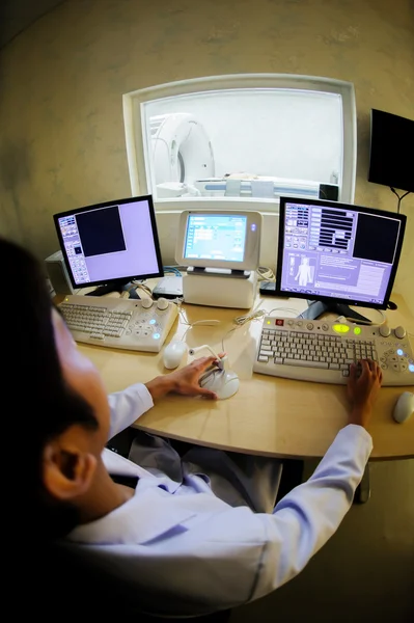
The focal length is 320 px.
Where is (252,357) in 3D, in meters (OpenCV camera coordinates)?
(0.17, 0.17, 1.16)

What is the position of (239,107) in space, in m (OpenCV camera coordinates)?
(0.32, -2.04, 3.15)

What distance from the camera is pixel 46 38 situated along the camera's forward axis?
1.58 meters

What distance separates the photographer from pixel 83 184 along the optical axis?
1.83 metres

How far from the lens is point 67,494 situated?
16.7 inches

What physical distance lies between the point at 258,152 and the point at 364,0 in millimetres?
2199

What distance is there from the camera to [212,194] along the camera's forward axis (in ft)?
6.59

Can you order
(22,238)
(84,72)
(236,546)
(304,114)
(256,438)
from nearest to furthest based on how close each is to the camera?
(236,546), (256,438), (84,72), (22,238), (304,114)

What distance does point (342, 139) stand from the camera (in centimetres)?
150

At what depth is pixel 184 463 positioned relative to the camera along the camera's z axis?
976mm

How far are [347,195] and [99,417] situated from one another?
1.56m

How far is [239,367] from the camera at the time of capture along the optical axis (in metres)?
1.12

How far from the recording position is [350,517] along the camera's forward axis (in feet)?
4.66

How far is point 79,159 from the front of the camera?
1774 mm

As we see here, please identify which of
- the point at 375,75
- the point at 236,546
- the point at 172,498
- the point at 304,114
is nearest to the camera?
the point at 236,546

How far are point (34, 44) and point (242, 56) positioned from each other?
1068mm

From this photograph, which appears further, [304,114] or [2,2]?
[304,114]

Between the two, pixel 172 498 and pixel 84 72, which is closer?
pixel 172 498

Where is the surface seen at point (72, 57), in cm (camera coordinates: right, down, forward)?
(-68, -128, 159)

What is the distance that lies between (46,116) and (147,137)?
55 cm

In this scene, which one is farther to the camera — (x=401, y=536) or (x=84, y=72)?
(x=84, y=72)

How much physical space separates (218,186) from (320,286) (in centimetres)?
106

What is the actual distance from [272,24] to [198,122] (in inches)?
34.0
